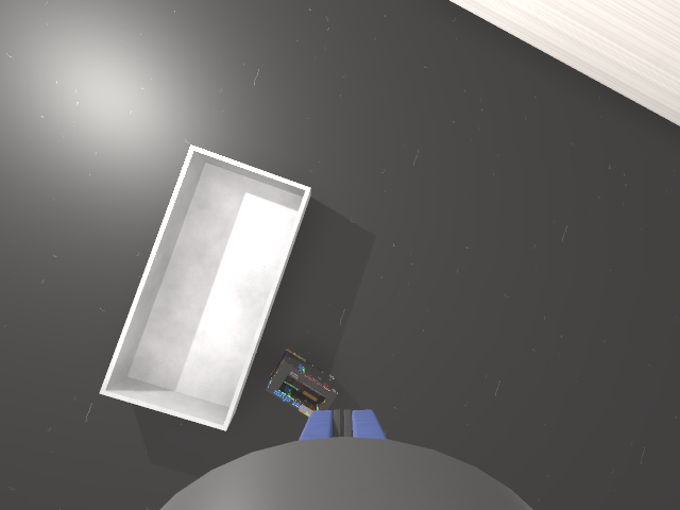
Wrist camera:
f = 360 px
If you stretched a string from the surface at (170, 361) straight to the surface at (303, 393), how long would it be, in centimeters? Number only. 16.3
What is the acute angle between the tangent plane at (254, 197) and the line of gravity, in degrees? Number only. 90
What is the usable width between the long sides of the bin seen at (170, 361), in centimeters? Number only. 12.8
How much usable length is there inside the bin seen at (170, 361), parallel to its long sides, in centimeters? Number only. 27.1
